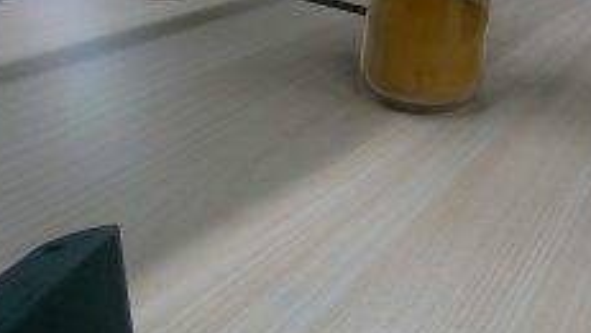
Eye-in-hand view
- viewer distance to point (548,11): 20.7 in
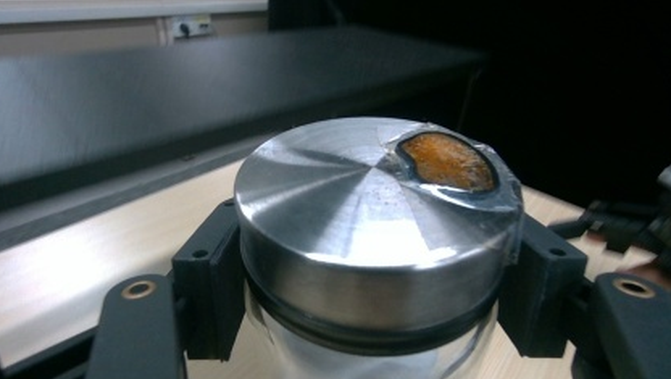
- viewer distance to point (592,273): 17.8 in
